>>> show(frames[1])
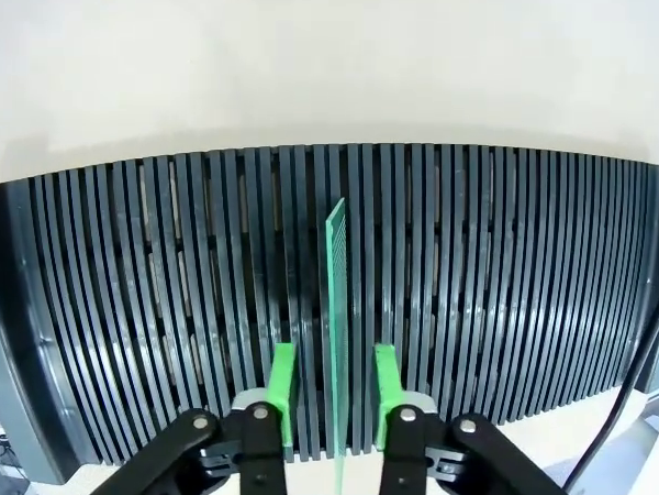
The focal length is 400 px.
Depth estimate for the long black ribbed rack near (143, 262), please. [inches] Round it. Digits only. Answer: 7
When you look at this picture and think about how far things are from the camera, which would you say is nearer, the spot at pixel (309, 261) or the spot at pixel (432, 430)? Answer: spot at pixel (432, 430)
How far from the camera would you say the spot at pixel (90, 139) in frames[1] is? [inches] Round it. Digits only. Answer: 7
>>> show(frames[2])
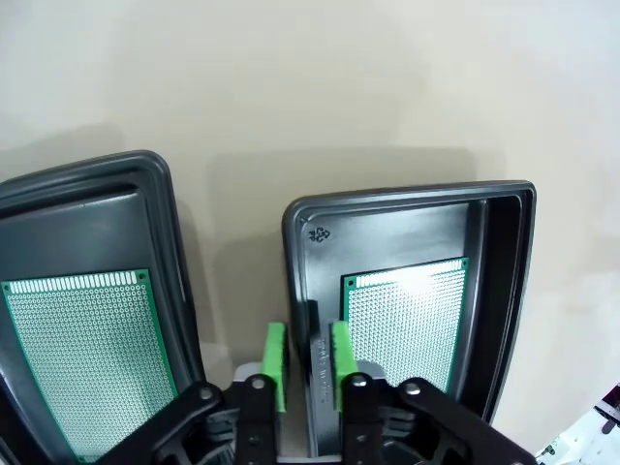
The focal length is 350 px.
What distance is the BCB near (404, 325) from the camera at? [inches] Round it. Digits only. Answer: 7
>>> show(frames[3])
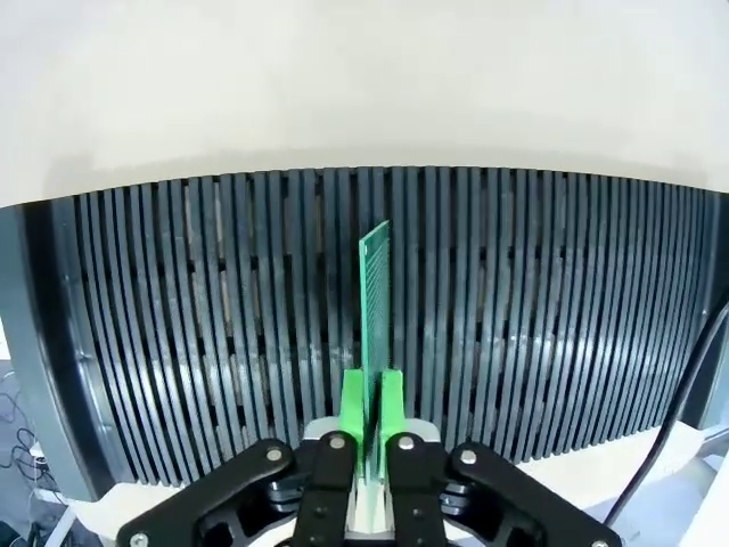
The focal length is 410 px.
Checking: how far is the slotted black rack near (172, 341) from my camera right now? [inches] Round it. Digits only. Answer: 8
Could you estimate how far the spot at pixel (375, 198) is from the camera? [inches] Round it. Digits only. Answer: 7
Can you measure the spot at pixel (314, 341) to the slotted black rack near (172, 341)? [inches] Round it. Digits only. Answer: 3
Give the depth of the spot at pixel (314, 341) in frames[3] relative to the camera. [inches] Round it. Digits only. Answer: 8
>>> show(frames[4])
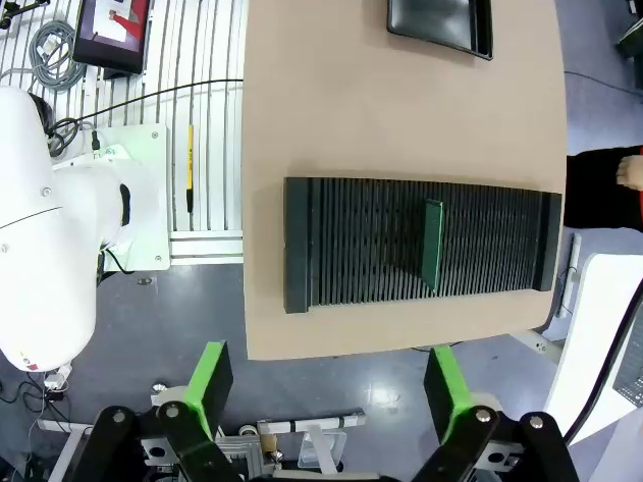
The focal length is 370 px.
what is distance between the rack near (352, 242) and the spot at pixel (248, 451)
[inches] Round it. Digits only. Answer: 52
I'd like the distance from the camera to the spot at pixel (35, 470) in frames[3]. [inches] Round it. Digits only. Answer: 46
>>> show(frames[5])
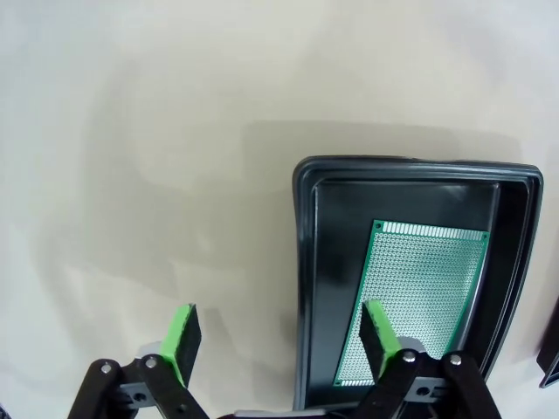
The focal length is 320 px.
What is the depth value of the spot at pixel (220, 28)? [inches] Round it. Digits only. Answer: 5
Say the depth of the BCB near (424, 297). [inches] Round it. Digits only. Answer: 7
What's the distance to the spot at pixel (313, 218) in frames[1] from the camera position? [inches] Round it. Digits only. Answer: 7
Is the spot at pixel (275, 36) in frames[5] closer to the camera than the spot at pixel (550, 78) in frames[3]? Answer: yep
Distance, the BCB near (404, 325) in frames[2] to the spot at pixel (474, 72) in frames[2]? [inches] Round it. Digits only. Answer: 6
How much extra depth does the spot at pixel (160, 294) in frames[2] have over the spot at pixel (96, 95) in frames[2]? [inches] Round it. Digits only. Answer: 1
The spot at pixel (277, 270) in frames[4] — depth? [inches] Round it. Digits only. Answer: 20
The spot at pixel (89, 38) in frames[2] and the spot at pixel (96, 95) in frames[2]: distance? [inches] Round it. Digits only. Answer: 1
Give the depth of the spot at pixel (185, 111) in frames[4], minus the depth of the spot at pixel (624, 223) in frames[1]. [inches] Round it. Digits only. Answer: 14
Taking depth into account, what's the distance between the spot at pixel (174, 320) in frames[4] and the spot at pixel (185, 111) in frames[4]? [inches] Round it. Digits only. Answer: 41
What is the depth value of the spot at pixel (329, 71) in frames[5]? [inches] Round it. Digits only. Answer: 6
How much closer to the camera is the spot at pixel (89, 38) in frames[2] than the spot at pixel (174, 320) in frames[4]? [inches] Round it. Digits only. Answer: 50
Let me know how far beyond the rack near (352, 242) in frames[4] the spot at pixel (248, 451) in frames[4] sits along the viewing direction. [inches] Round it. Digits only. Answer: 35
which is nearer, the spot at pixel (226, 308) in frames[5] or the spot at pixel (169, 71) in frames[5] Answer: spot at pixel (169, 71) in frames[5]
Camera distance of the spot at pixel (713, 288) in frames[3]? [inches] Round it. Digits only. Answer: 8
